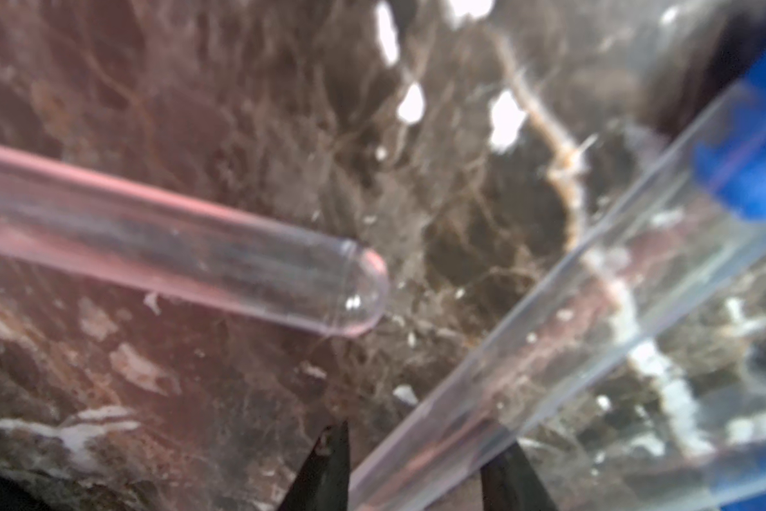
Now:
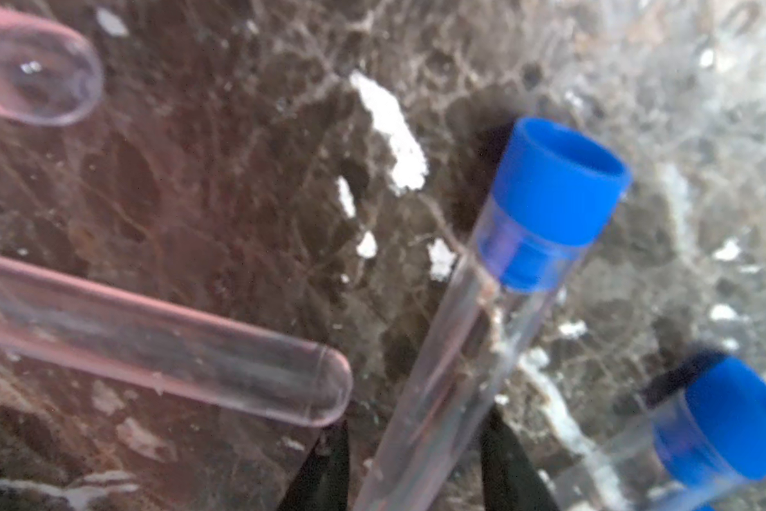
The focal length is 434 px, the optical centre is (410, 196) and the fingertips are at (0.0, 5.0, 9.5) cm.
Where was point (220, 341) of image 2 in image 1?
[227, 239]
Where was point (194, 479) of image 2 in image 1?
[200, 414]
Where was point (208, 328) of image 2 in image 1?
[213, 222]
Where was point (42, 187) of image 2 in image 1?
out of view
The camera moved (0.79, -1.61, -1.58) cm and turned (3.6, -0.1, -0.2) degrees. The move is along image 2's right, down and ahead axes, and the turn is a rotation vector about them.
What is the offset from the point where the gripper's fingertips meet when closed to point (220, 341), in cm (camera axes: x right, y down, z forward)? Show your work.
In image 1: (227, 239)
Lens distortion: small, but non-square pixels can throw off triangulation
Depth by eye ≈ 8.7 cm
Right of the camera ≈ -3.8 cm
Down from the camera ≈ 2.7 cm
Offset = (right, down, depth) − fingertips = (-3.8, 2.7, 8.7) − (0.0, 5.0, 9.5) = (-3.8, -2.3, -0.8) cm
Between the fingers? no
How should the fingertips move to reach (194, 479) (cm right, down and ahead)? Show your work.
In image 1: (200, 414)
Lens distortion: small, but non-square pixels can throw off triangulation
Depth by eye ≈ 11.5 cm
Right of the camera ≈ -5.7 cm
Down from the camera ≈ 7.0 cm
Offset = (right, down, depth) − fingertips = (-5.7, 7.0, 11.5) − (0.0, 5.0, 9.5) = (-5.7, 2.0, 2.0) cm
Between the fingers? no
